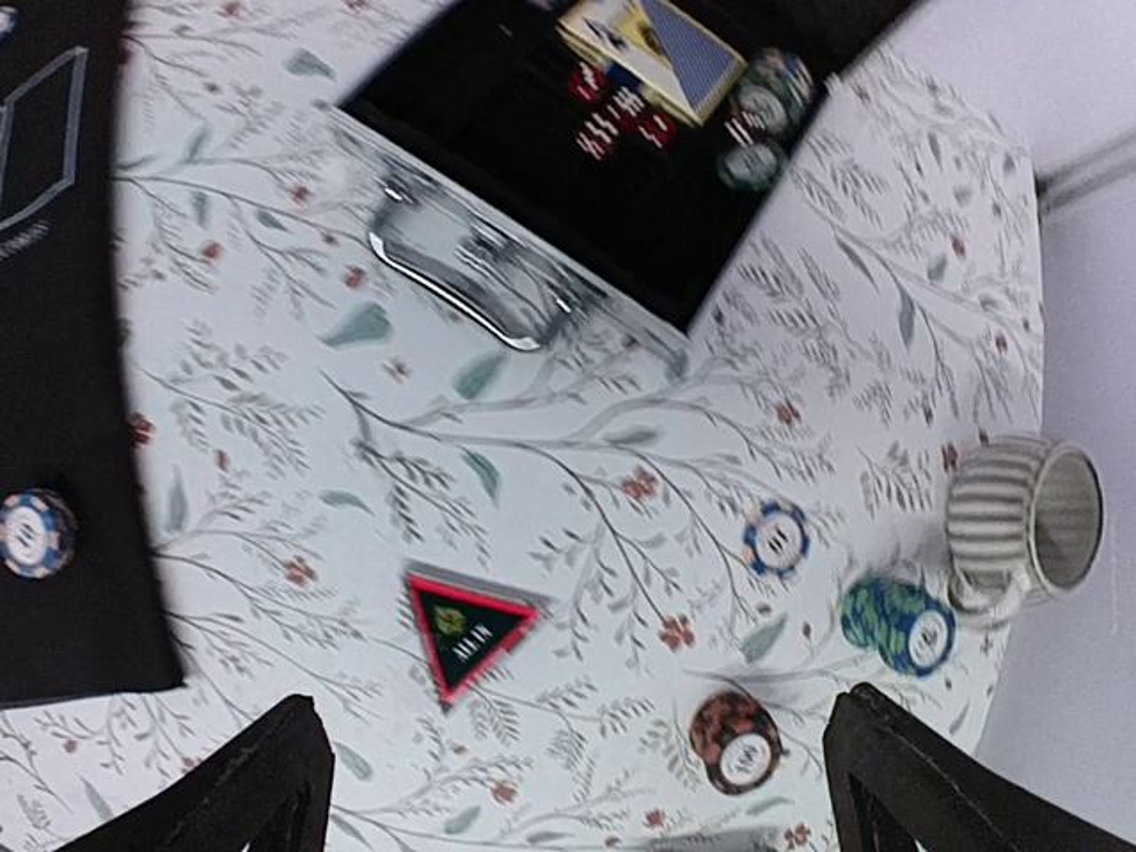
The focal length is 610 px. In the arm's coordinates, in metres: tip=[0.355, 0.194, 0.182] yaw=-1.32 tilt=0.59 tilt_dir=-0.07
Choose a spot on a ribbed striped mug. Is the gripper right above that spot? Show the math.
Ribbed striped mug: at (1026, 501)
Spot straight below the gripper: (497, 584)
Offset right in the picture ≈ 0.263 m
Offset up in the picture ≈ 0.026 m
Picture right, in the arm's axes = (cos(yaw), sin(yaw)) = (cos(-1.32), sin(-1.32)) = (0.248, -0.969)
Picture up, in the arm's axes = (-sin(yaw), cos(yaw)) = (0.969, 0.248)
Move = offset right * picture right + offset up * picture up = 0.263 * (0.248, -0.969) + 0.026 * (0.969, 0.248) = (0.090, -0.248) m
Target = tip + move = (0.355, 0.194) + (0.090, -0.248) = (0.445, -0.054) m
Length of the move = sqrt(0.090^2 + (-0.248)^2) = 0.264 m
Lined up (within 0.02 m)? 0.264 >= 0.02, so no
